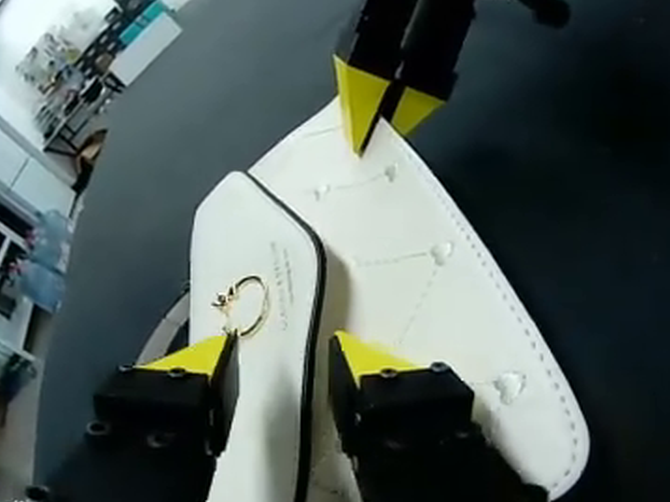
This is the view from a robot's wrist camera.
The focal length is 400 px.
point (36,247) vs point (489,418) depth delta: 257.4 cm.
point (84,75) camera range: 410.5 cm.
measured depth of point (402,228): 13.8 cm.
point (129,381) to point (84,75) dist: 567.1 cm.
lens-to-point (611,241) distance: 13.5 cm.
